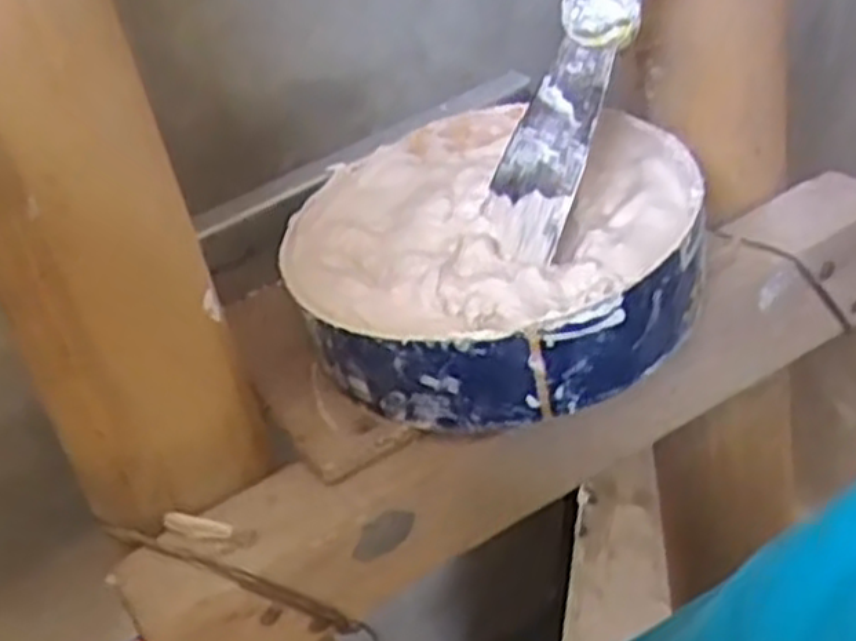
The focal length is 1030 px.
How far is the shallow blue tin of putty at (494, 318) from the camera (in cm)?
36.4
